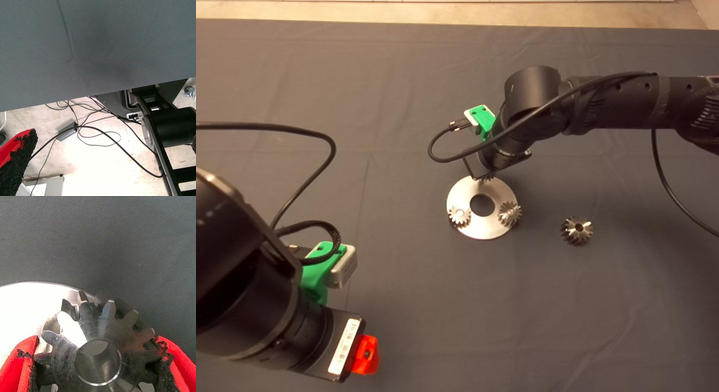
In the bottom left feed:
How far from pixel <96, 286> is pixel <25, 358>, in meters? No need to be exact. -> Looks like 0.07 meters.
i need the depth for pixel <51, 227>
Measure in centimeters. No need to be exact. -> 13 centimeters, roughly.
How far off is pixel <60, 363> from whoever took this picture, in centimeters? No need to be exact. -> 8 centimeters from the camera.
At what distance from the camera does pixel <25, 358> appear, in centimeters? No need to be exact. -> Close to 8 centimeters.
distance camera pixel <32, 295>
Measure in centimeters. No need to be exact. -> Somewhere near 13 centimeters.
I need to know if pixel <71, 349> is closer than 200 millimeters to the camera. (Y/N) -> Y.
